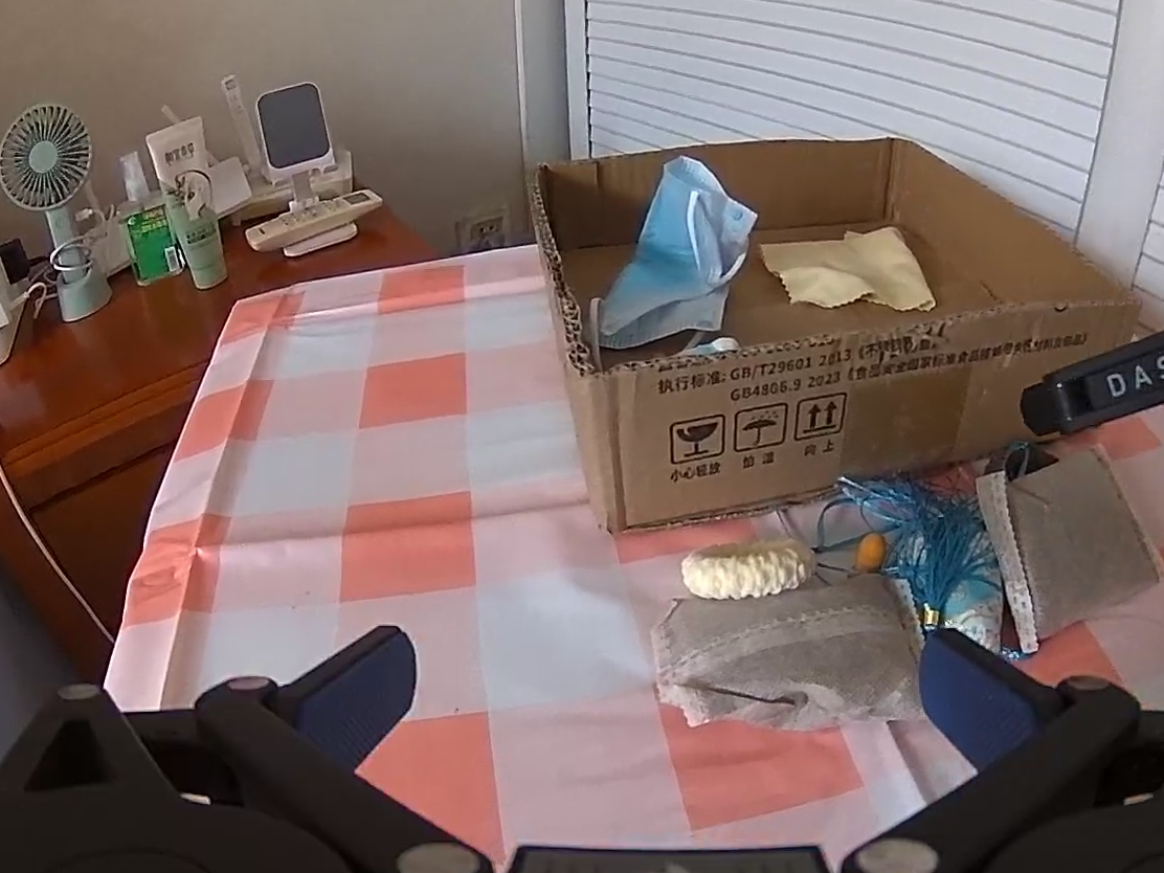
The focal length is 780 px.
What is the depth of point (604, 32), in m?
0.904
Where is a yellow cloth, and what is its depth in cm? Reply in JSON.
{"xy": [830, 273], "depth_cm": 41.4}
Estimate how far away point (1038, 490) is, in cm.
27.6
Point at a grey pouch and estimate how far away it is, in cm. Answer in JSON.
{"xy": [1074, 552], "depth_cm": 26.5}
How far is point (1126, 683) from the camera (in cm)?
24.2
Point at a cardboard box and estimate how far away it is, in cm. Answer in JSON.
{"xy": [859, 392], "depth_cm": 29.1}
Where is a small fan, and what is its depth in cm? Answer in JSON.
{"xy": [45, 155], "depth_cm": 51.6}
